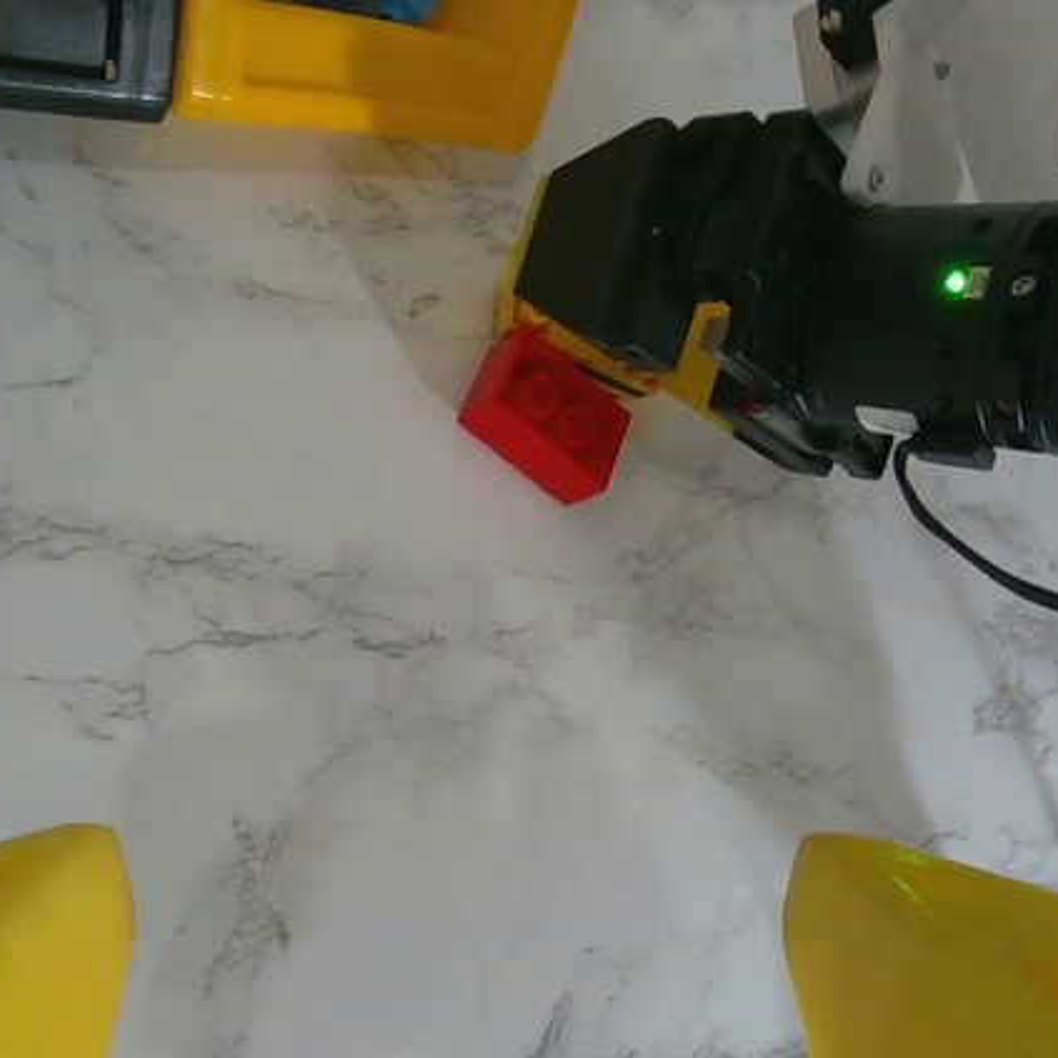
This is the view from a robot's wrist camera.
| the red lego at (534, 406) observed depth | 296 millimeters |
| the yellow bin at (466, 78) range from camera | 284 millimeters |
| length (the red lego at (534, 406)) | 52 millimeters |
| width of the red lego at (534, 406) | 36 millimeters |
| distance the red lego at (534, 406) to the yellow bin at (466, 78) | 97 millimeters |
